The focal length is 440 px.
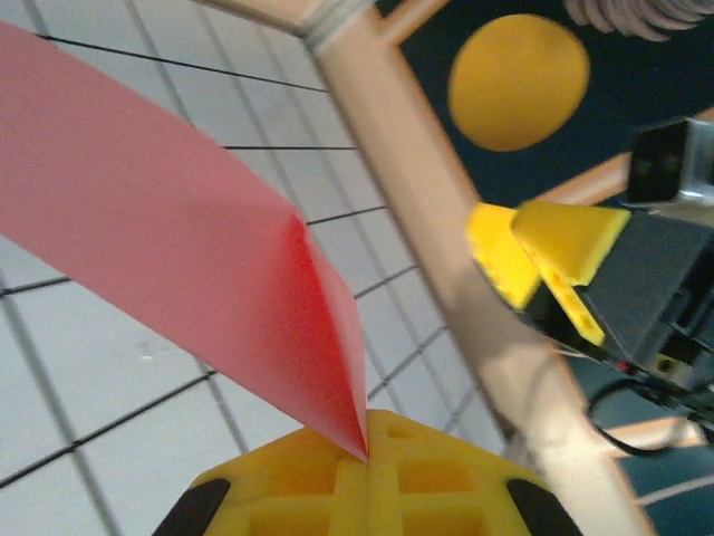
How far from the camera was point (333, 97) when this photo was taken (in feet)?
2.256

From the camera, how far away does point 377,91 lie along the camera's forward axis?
0.708 metres

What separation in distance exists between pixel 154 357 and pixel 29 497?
104mm

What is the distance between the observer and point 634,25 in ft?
1.751

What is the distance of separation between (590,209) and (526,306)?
88 mm

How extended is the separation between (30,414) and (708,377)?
0.350 m

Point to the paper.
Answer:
[169, 247]

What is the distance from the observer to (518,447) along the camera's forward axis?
0.681m

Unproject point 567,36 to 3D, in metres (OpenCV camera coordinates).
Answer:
(0.277, -0.305, 0.570)

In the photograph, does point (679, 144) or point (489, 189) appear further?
point (489, 189)

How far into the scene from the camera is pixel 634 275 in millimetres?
166

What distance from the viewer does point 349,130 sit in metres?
0.685

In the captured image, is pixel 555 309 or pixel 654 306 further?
pixel 555 309

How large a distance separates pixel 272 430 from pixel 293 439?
1.015ft

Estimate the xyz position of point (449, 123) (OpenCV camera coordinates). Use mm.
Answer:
(142, -223, 666)

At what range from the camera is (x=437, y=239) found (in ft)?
2.330

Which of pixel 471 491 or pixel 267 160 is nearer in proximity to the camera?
pixel 471 491

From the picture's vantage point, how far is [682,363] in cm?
18.3
